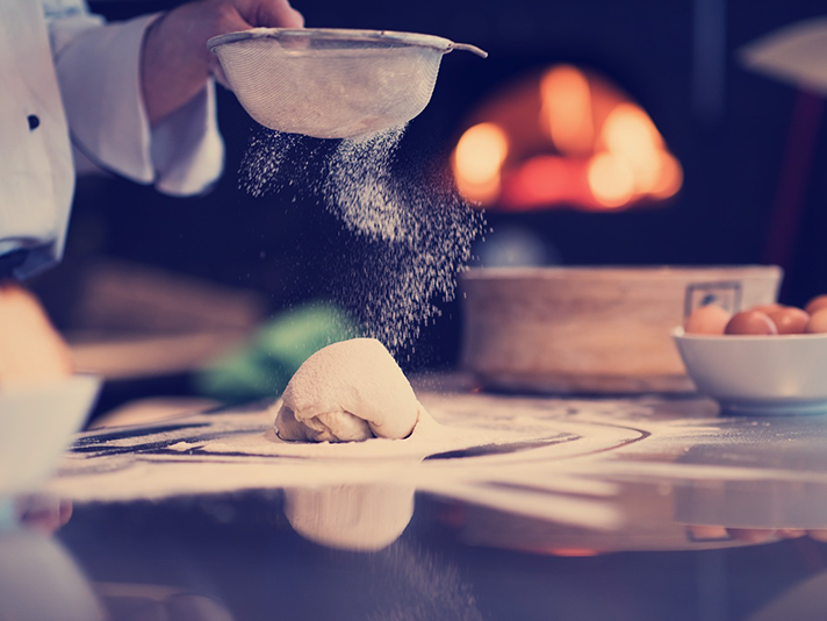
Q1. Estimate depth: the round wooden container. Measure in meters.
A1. 1.5

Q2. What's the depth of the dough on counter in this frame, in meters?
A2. 1.2

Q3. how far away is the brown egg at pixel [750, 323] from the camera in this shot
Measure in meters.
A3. 1.4

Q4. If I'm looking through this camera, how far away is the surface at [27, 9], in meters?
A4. 1.6

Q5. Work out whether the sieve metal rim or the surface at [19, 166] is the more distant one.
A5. surface at [19, 166]

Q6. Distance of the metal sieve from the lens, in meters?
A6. 1.2

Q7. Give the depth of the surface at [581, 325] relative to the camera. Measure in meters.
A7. 1.5

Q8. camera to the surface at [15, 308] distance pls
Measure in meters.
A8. 1.0

